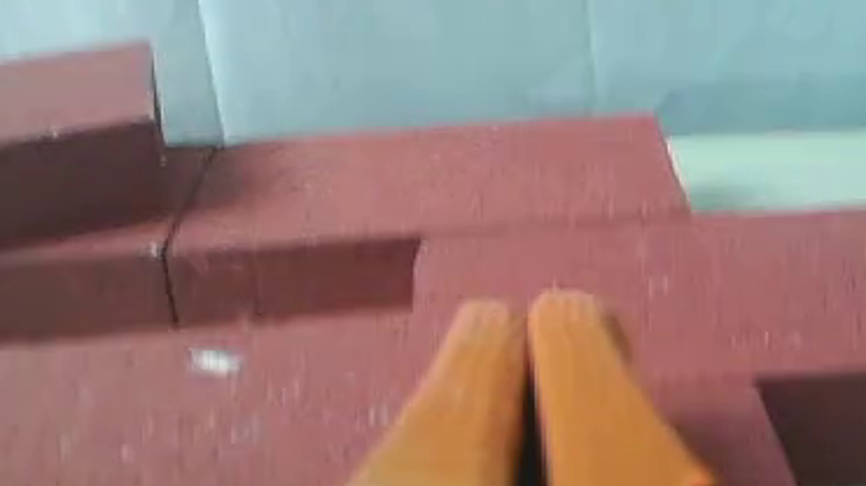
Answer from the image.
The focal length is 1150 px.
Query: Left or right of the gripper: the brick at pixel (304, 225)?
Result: Left
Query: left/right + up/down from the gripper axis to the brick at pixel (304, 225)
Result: Left 103 mm / down 178 mm
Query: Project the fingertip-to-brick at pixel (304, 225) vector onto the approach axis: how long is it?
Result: About 375 mm
